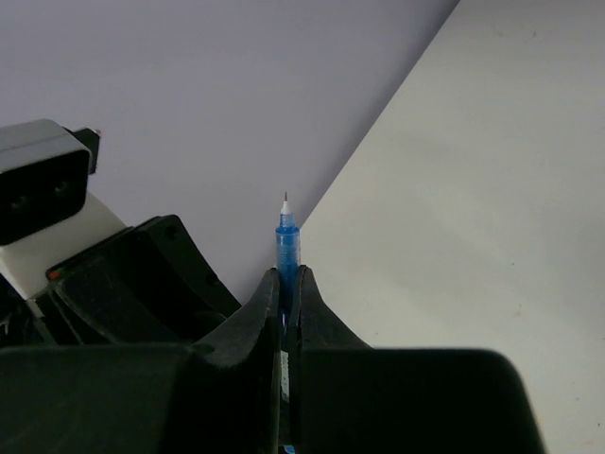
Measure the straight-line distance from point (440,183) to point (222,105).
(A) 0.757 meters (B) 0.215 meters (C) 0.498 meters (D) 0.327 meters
D
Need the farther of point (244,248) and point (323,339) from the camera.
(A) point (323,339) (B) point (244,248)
B
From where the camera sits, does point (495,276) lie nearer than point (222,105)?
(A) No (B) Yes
B
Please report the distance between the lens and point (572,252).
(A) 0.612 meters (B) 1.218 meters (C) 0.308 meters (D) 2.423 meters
C
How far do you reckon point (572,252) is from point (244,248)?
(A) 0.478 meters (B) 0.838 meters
A
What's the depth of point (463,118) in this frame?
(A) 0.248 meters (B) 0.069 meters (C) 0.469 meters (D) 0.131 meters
C
